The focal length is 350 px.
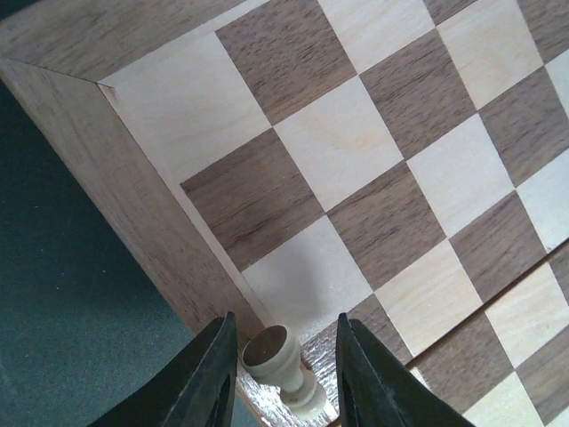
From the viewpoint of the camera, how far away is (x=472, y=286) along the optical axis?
118mm

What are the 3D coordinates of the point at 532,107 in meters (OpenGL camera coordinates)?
(0.084, 0.037, -0.117)

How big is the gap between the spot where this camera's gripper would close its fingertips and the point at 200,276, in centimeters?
3.0

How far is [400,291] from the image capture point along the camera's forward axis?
0.368ft

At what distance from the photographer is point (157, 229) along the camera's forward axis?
0.095 m

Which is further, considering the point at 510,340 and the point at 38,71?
the point at 510,340

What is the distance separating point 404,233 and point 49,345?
121mm

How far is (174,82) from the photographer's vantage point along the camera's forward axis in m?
0.093

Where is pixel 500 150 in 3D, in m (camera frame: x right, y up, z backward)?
(0.072, 0.022, -0.116)

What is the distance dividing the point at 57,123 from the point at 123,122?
0.016 metres

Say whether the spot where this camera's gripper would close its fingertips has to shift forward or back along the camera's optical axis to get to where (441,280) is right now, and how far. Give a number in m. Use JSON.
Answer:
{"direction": "forward", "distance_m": 0.019}

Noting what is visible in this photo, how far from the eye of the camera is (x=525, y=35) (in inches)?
4.51

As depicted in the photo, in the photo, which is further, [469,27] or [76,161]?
[469,27]

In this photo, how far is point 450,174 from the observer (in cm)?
11.3

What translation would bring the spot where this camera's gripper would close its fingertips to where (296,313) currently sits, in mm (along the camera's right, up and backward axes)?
(2, 3, -10)

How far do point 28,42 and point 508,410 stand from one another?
0.189m

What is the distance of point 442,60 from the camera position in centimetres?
10.9

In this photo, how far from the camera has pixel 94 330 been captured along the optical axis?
0.116m

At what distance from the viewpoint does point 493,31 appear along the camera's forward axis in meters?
0.112

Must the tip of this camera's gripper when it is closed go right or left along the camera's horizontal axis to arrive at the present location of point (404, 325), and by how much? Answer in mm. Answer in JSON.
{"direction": "right", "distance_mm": 38}

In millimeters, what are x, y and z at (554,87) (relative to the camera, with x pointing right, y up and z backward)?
(92, 44, -119)

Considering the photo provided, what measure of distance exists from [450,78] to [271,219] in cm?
7.2

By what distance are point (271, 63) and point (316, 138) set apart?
0.024 m

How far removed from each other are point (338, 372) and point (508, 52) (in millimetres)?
114
